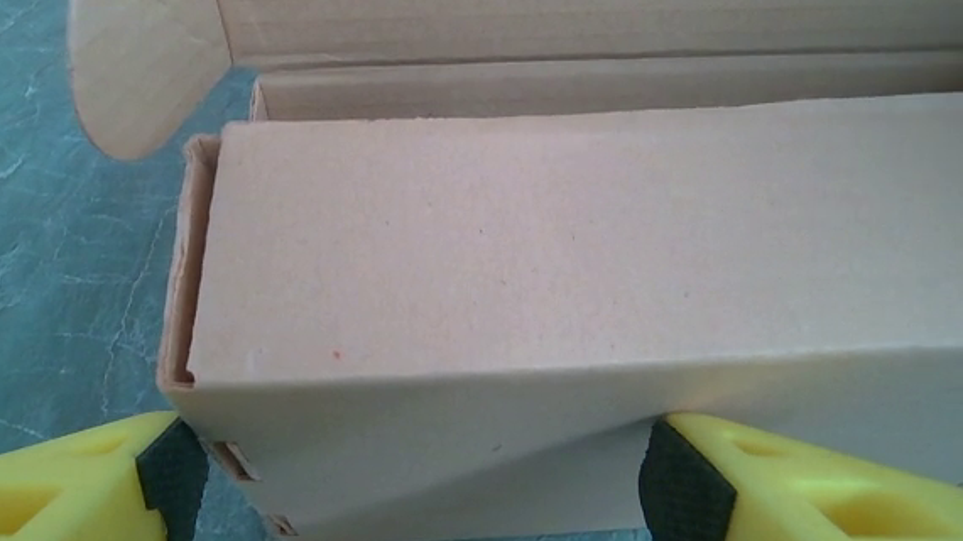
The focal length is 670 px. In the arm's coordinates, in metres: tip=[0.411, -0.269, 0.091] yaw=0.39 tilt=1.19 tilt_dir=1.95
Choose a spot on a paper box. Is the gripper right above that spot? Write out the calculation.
Paper box: at (561, 281)
Where the gripper would land: (426, 443)
Error right in the image ≈ 0.017 m
Error up in the image ≈ 0.012 m
Image right, in the arm's axes = (cos(yaw), sin(yaw)) = (cos(0.39), sin(0.39)) = (0.925, 0.380)
Image up, in the arm's axes = (-sin(yaw), cos(yaw)) = (-0.380, 0.925)
Move = error right × image right + error up × image up = 0.017 × (0.925, 0.380) + 0.012 × (-0.380, 0.925) = (0.011, 0.018) m
Goal = tip + move = (0.411, -0.269) + (0.011, 0.018) = (0.422, -0.251) m
Length of the move = √(0.011² + 0.018²) = 0.021 m
Lined up (within 0.02 m)? 0.021 ≥ 0.02, so no
